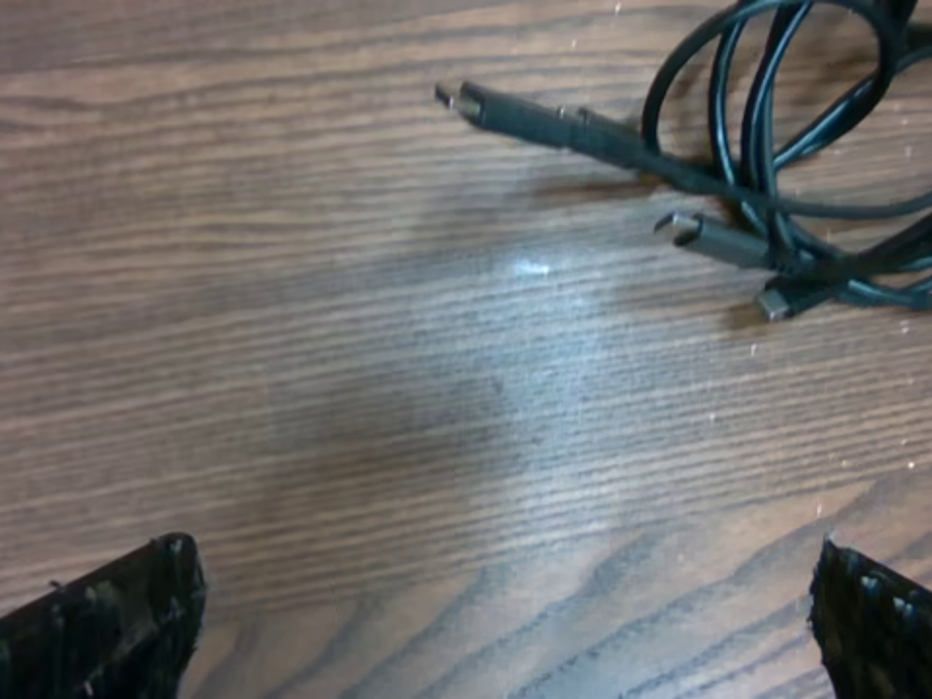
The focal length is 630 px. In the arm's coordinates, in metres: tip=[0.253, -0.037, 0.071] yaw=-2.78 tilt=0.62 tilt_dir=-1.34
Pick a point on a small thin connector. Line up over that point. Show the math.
Small thin connector: pixel (699, 233)
Spot straight below the gripper: (487, 518)
Error right in the picture ≈ 0.047 m
Error up in the picture ≈ 0.070 m
Picture right, in the arm's axes = (cos(yaw), sin(yaw)) = (cos(-2.78), sin(-2.78)) = (-0.935, -0.354)
Picture up, in the arm's axes = (-sin(yaw), cos(yaw)) = (0.354, -0.935)
Move = error right × picture right + error up × picture up = 0.047 × (-0.935, -0.354) + 0.070 × (0.354, -0.935) = (-0.019, -0.082) m
New position = tip + move = (0.253, -0.037) + (-0.019, -0.082) = (0.234, -0.119) m
Length of the move = √((-0.019)² + (-0.082)²) = 0.084 m
Lined up before the move (within 0.02 m)? 0.084 ≥ 0.02, so no
